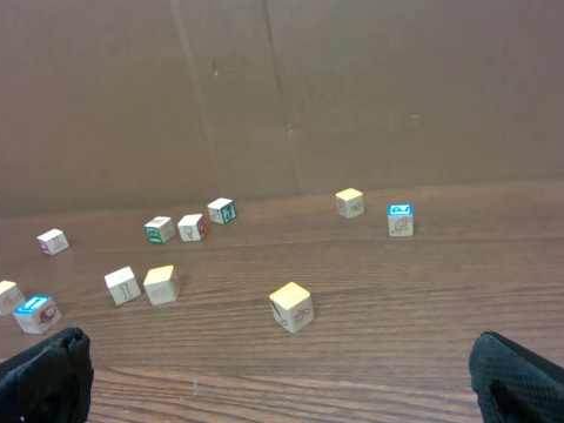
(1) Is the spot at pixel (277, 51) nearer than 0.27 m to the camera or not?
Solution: no
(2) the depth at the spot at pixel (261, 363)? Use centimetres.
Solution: It's roughly 33.3 cm from the lens.
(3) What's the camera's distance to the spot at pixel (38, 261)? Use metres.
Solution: Looks like 0.615 m.
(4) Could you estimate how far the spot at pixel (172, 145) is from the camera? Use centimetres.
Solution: The depth is 67.6 cm.
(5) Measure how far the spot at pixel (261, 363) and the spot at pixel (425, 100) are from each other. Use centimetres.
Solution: Straight line: 41.5 cm.
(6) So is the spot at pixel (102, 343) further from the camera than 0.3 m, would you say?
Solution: yes
